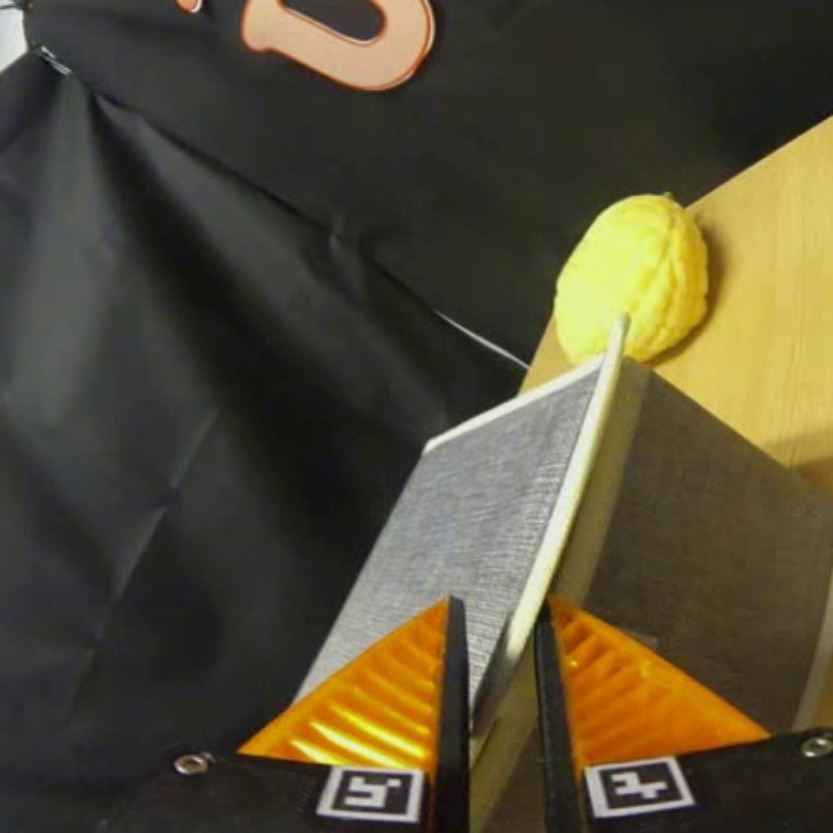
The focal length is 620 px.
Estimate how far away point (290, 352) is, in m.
1.01
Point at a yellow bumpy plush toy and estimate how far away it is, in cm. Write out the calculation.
Position in the image: (638, 262)
Edge pixels: (560, 279), (708, 275)
Size in pixels = √((708 - 560)² + (279 - 275)²) = 148 px
Real size ≈ 12.7 cm
Distance from the camera = focal length × real size / size in pixels = 620 × 12.7 / 148 = 53.2 cm
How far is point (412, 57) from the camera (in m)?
0.70
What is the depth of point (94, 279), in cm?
94.7
